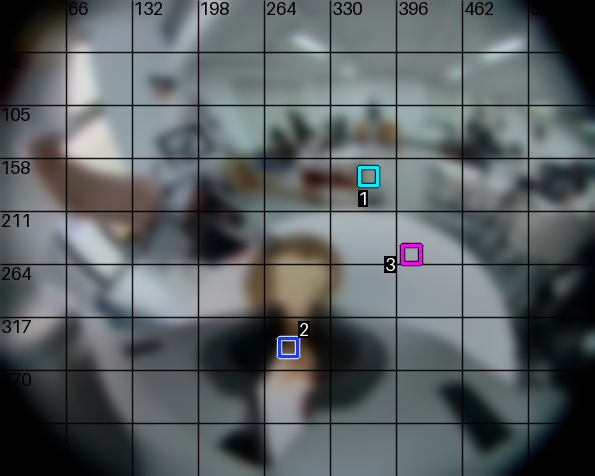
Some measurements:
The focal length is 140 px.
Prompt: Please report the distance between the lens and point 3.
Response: Point 3 has a depth from the camera of 0.2 m.

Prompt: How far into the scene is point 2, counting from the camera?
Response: The z-distance from the camera to point 2 is 0.1 m.

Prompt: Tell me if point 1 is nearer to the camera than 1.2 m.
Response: No.

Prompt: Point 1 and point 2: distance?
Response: The straight-line distance between point 1 and point 2 is 3.0 m.

